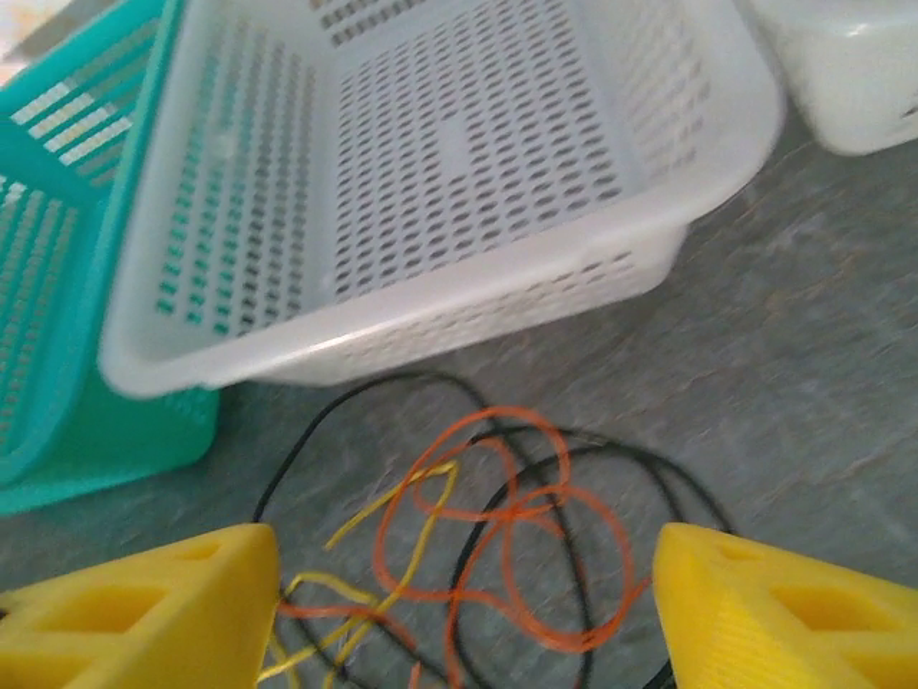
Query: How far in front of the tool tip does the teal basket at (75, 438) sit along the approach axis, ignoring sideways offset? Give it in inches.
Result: Approx. 4.7 in.
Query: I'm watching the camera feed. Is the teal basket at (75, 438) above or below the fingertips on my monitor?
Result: The teal basket at (75, 438) appears above the fingertips in the frame.
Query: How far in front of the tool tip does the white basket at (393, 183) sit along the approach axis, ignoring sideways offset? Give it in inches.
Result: Approx. 11.4 in.
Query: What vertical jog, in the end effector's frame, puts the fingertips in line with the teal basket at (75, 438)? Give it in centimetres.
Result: It's 6.5 cm down.
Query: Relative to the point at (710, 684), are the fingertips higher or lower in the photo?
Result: The fingertips are higher in the photo.
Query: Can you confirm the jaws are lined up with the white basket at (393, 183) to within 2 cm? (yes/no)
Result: No
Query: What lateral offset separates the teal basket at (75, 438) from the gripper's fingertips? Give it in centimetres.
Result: It's 16.2 cm left.
